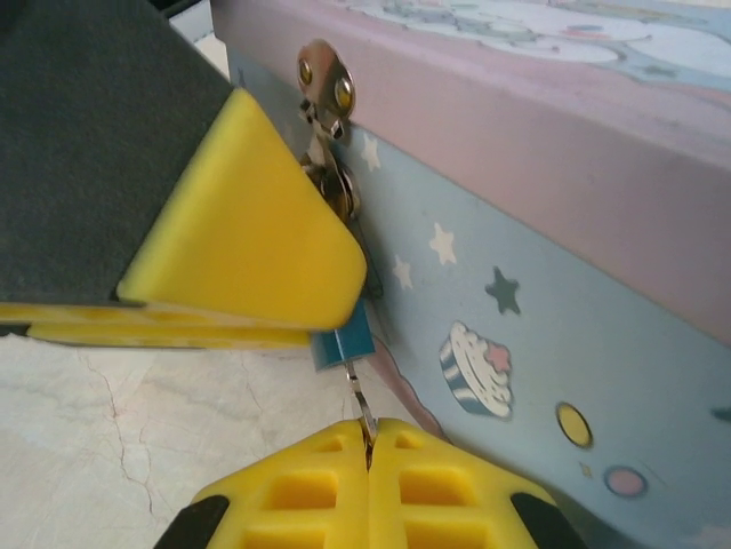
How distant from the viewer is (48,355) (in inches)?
9.11

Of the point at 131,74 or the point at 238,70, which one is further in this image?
the point at 238,70

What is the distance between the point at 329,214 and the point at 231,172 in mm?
18

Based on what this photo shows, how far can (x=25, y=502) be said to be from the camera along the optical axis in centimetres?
17.7

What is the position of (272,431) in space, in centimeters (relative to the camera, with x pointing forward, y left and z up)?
(16.5, 3.2, -5.7)

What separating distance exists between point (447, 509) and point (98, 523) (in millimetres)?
158

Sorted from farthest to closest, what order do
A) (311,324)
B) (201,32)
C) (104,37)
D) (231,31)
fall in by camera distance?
(201,32), (231,31), (311,324), (104,37)

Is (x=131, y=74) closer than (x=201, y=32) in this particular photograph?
Yes

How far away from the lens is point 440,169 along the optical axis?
0.204 ft

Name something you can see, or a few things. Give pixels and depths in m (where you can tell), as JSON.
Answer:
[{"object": "tin", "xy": [549, 285]}, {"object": "thin key", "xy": [364, 408]}, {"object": "padlock", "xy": [340, 345], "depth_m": 0.086}]

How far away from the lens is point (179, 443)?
17.3 cm

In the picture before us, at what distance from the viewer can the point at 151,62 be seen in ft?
0.189

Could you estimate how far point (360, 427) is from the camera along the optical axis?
8.7cm

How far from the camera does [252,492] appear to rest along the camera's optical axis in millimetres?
65

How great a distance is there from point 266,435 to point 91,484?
0.074 metres

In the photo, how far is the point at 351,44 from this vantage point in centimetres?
7.0

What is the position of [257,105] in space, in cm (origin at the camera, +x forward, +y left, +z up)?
(6.4, 1.5, 2.4)

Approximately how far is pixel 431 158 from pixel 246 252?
2.9 centimetres
